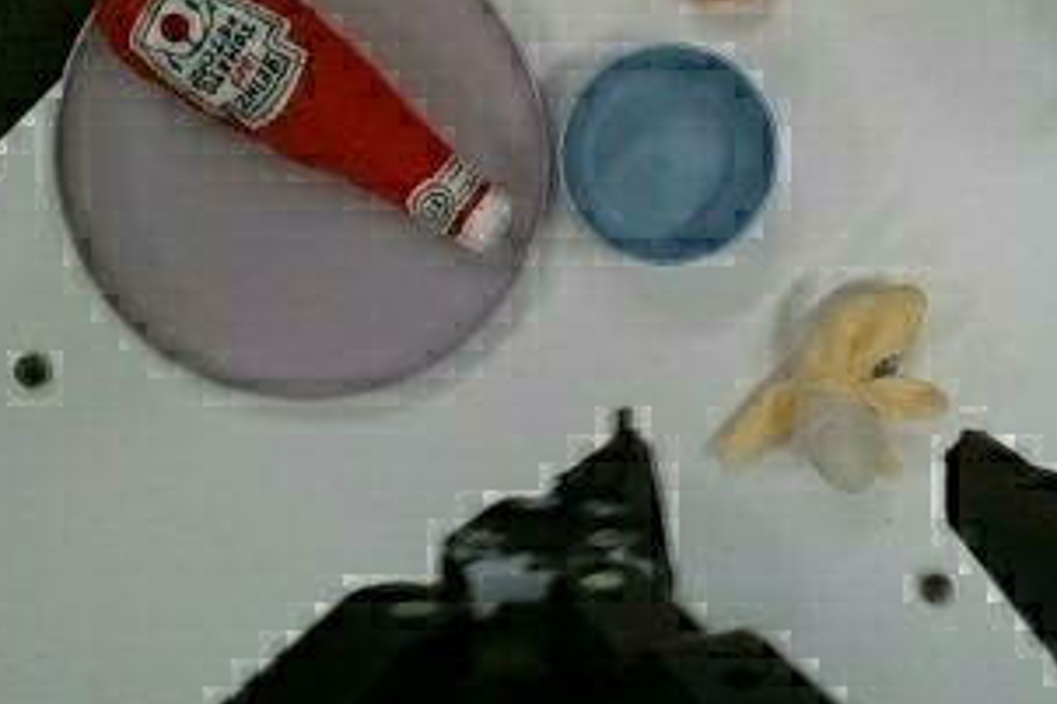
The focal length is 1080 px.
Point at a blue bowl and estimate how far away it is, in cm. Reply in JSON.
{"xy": [670, 148], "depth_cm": 55.1}
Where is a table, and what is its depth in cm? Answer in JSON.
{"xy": [274, 541], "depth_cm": 56.4}
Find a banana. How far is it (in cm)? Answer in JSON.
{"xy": [841, 387], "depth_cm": 55.1}
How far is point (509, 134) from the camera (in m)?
0.555
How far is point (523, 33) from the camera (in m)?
0.561
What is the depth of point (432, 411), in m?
0.560
